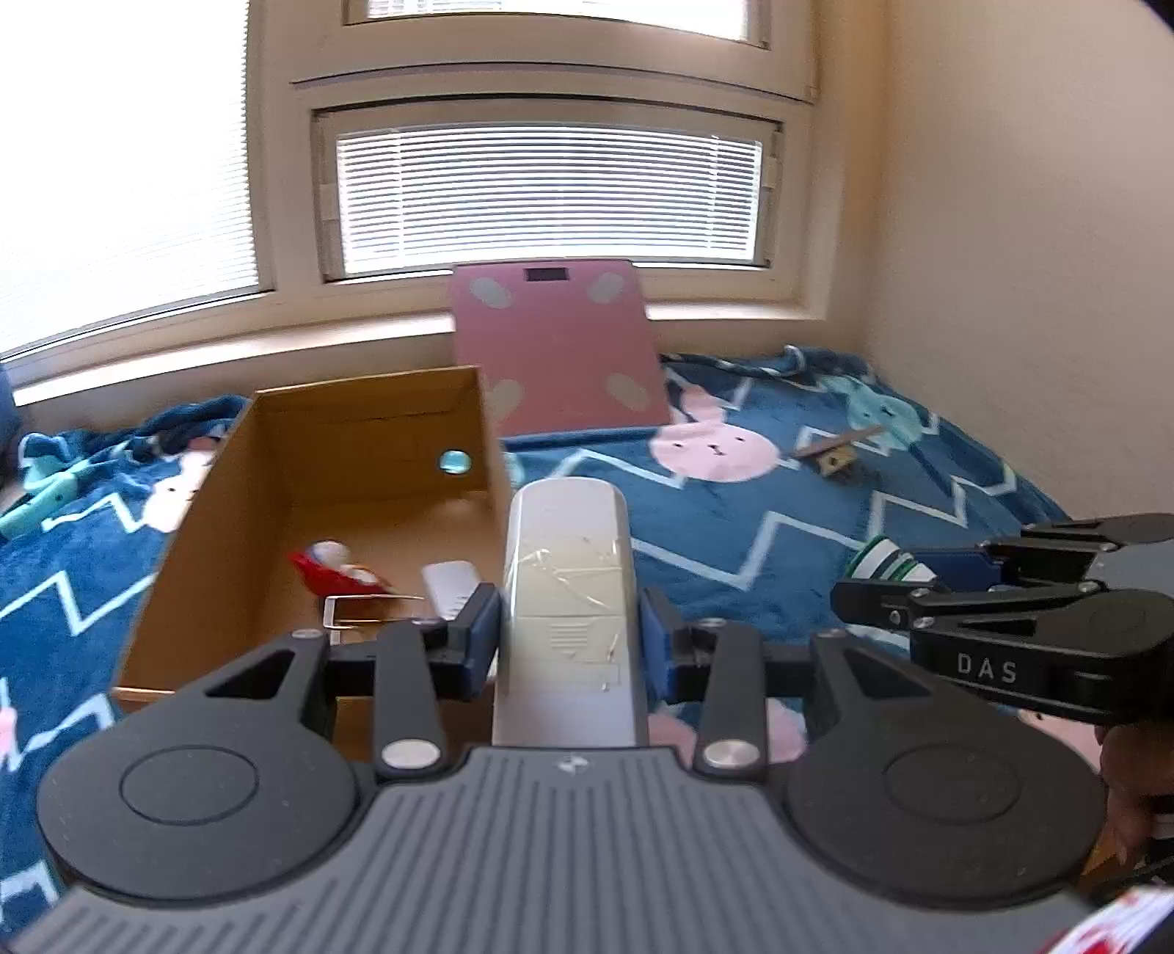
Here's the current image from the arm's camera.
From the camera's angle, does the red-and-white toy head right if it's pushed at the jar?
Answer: yes
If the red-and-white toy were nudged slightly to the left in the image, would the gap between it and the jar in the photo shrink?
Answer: no
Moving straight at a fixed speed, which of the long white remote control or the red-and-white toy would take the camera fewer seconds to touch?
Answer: the long white remote control
